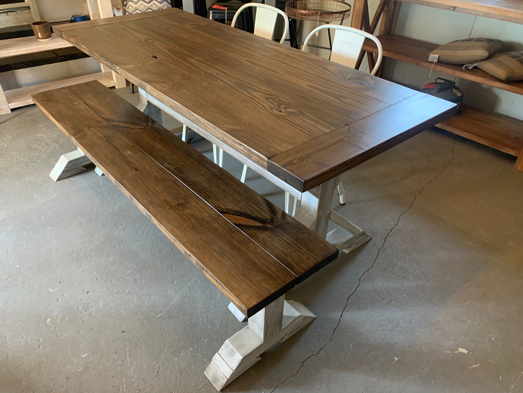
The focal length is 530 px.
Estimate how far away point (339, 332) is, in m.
2.36
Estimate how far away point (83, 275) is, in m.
2.57
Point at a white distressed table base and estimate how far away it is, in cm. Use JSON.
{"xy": [307, 198], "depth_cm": 231.8}
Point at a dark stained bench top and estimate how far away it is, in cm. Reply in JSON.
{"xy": [191, 198], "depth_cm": 220.8}
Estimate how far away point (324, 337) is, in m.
2.34
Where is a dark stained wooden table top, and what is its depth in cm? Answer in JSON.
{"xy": [260, 93], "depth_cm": 223.9}
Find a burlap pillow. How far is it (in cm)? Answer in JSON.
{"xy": [467, 50], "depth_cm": 348.1}
